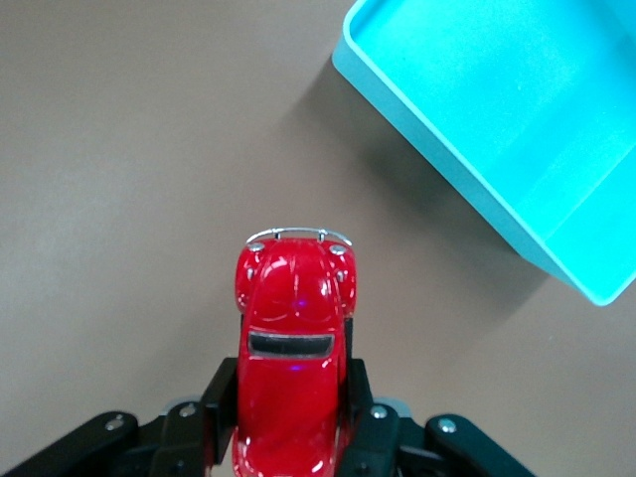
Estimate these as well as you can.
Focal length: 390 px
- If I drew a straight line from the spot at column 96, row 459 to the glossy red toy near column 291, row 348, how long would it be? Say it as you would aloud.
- six centimetres
